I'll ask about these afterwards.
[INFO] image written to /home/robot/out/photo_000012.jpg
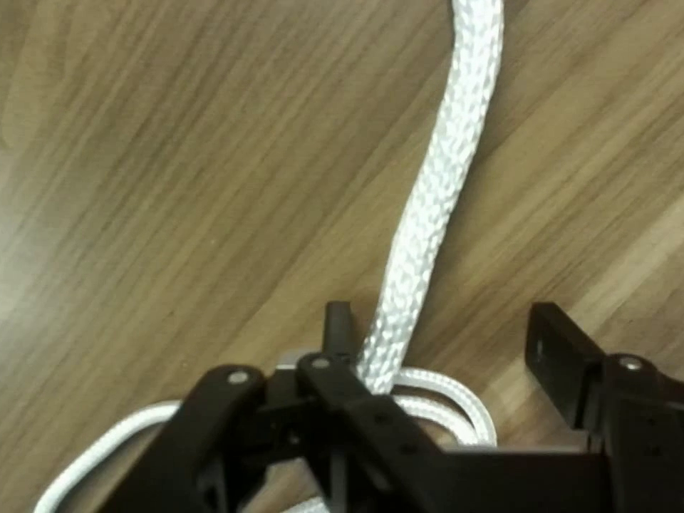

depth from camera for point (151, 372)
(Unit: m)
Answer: 0.172 m
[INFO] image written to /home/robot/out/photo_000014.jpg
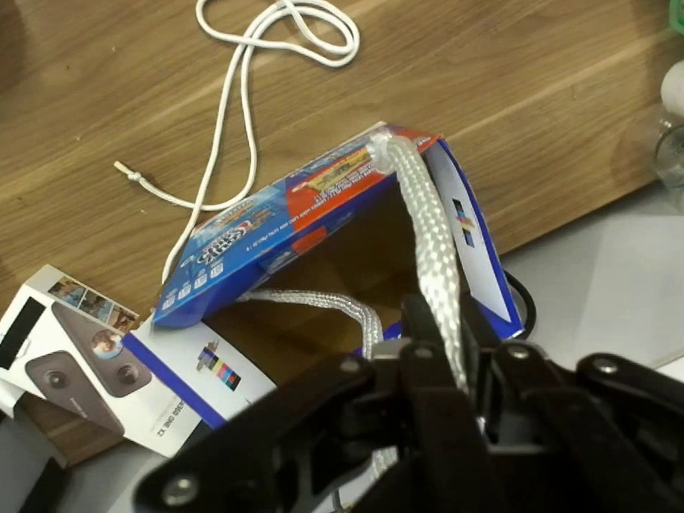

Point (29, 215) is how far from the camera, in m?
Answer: 0.549 m
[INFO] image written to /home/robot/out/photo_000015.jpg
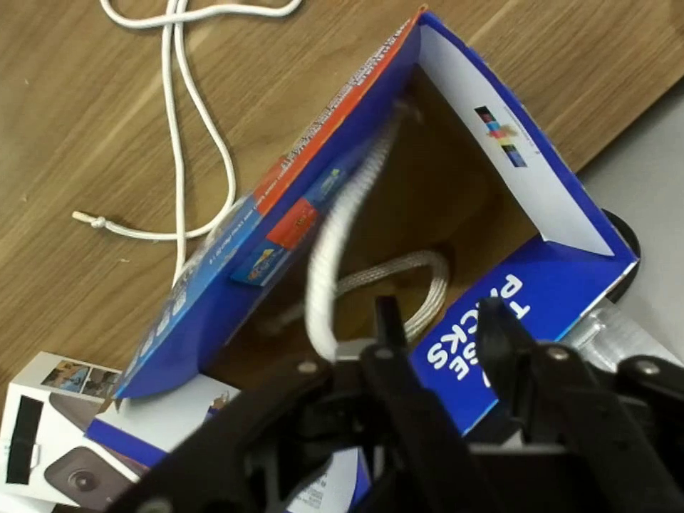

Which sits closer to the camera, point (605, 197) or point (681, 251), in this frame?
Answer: Point (681, 251)
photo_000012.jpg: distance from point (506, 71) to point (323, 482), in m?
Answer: 0.123 m
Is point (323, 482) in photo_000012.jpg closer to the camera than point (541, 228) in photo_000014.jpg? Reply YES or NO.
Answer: YES
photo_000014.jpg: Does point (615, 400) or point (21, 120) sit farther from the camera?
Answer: Point (21, 120)
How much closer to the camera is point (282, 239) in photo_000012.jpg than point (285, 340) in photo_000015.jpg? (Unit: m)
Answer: 0.334 m
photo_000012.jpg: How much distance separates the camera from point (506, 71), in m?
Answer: 0.154 m
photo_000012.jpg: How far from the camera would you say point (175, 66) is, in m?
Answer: 0.156 m
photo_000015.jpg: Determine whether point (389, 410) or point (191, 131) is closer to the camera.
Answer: Point (389, 410)
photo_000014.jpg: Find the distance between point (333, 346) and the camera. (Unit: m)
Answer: 0.625 m
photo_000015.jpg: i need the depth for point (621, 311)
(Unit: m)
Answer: 0.371 m
